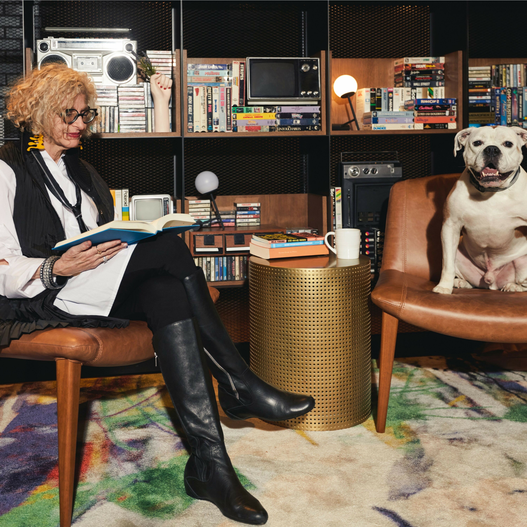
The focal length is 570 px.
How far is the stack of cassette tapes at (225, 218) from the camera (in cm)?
288.9
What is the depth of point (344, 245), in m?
2.17
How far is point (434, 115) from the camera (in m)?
2.85
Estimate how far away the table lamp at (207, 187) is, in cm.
275.0
